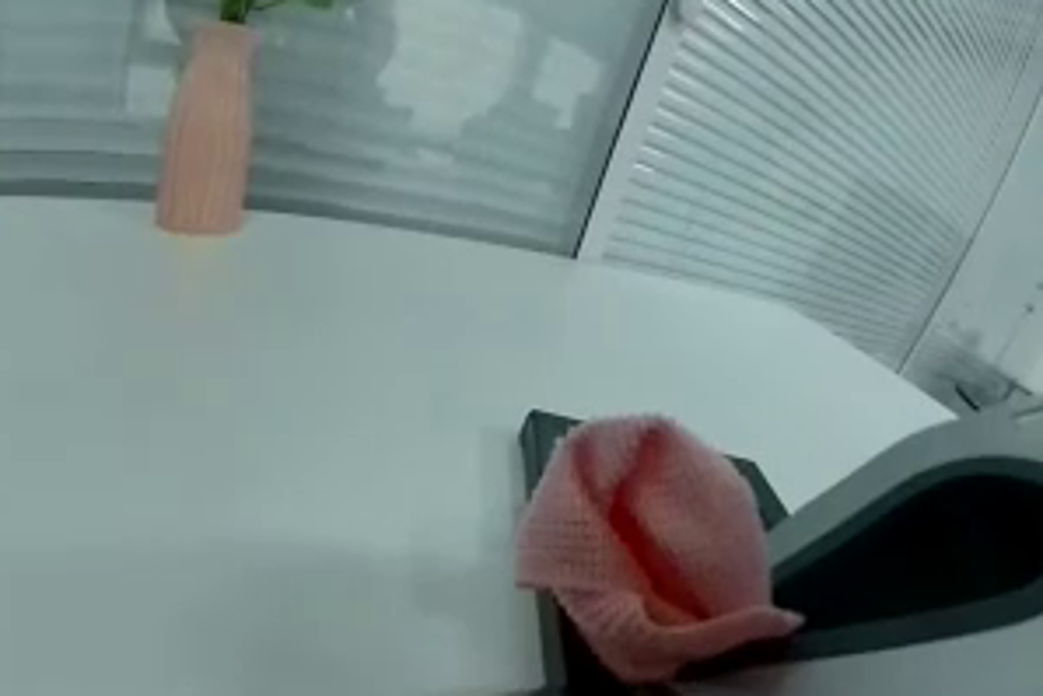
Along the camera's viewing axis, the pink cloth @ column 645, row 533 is 9.8 cm out.
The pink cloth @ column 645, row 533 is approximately 4.7 cm in width.
